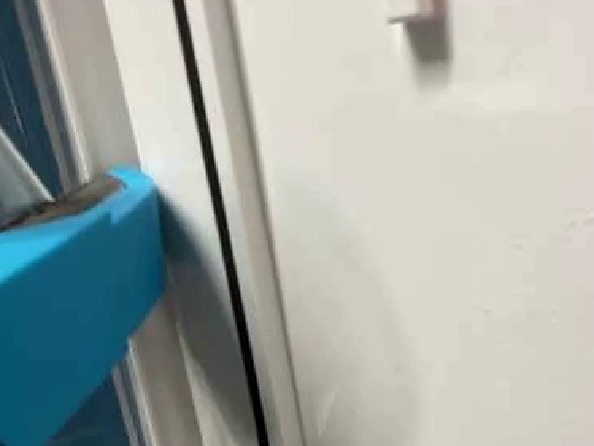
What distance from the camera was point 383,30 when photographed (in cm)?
12.0

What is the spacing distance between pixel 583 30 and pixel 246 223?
0.264 ft

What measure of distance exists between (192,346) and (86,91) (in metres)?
0.075

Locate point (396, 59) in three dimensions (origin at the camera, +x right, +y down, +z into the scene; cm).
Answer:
(1.6, -2.7, 12.0)

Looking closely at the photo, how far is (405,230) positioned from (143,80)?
7.9 cm

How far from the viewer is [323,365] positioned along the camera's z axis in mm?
158

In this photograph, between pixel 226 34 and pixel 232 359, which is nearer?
pixel 226 34

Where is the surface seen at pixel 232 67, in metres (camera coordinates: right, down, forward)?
(-0.014, -0.033, 0.148)

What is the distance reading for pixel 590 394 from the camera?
0.362ft

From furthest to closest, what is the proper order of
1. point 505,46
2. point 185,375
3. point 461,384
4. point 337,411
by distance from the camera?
point 185,375 > point 337,411 > point 461,384 > point 505,46

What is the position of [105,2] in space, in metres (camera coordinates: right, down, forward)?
(-0.047, -0.053, 0.172)

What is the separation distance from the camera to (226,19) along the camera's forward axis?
146 mm

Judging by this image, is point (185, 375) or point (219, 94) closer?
point (219, 94)

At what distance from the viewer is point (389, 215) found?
0.427ft

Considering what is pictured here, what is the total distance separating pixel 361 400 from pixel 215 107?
7.2 centimetres

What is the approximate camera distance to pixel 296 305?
0.159 meters

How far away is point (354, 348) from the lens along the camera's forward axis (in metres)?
0.148

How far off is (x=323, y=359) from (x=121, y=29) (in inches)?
3.65

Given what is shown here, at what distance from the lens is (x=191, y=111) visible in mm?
158

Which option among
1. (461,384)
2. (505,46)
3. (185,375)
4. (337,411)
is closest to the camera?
(505,46)

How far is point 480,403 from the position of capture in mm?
127

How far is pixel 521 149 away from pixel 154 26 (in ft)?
0.294
